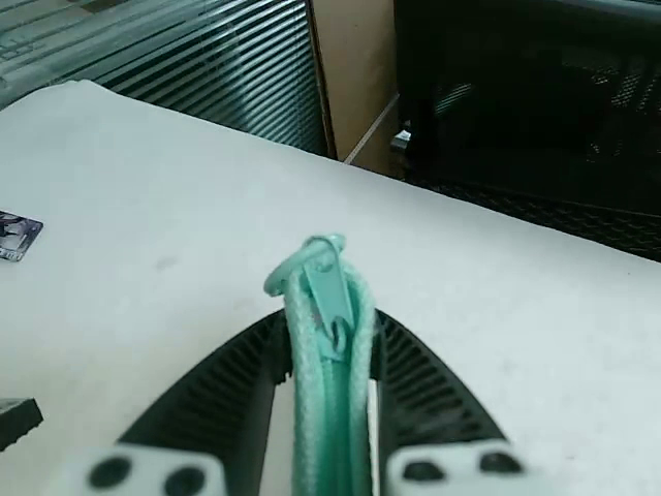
The surface at 211,258 appears at a camera distance of 411 mm.
The surface at 19,249 has a depth from the camera of 414 mm.
As for the surface at 602,256 and the surface at 167,105, the farther away is the surface at 167,105.
The photo places the surface at 410,252 at a depth of 412 mm.
The surface at 272,260 is farther from the camera than the surface at 486,458 by 328 mm.
